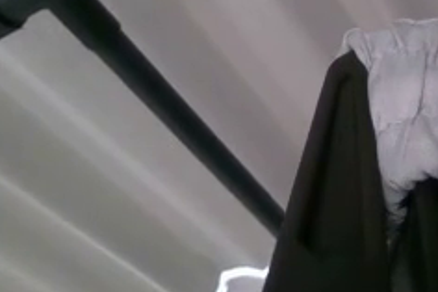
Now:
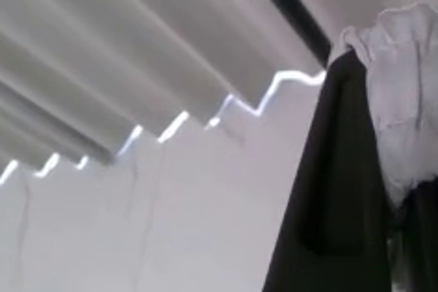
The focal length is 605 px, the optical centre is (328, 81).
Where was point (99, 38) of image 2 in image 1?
[22, 268]
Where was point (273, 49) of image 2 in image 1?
[218, 247]
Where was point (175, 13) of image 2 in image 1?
[107, 227]
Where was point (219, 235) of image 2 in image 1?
out of view
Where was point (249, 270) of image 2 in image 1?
out of view
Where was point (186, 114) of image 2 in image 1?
out of view
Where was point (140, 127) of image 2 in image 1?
out of view
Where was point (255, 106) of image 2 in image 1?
out of view
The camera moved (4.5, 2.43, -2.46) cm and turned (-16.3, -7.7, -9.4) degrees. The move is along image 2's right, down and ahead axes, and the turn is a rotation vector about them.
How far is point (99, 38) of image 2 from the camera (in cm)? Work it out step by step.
In image 1: (22, 268)
Lens distortion: too large to triangulate
Estimated depth ≈ 150.3 cm
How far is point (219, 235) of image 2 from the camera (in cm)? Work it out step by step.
In image 1: out of view, so can't triangulate
Estimated depth ≈ 155.0 cm
